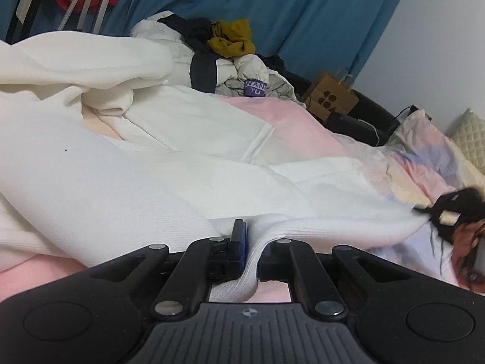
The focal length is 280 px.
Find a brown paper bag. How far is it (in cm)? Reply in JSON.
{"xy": [327, 94], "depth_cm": 177.8}
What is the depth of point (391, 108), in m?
1.834
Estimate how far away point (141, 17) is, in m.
1.234
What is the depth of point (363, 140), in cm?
138.9
